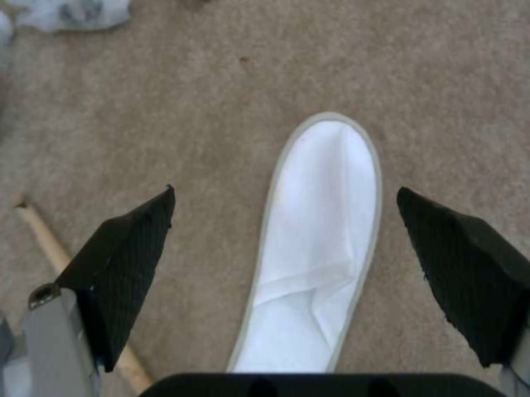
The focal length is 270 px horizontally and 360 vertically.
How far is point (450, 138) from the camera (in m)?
0.281
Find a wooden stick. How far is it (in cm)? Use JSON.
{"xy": [130, 365], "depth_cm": 26.4}
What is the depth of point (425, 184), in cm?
27.6
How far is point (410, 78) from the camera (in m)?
0.296
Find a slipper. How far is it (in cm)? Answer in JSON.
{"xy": [323, 210], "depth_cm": 24.3}
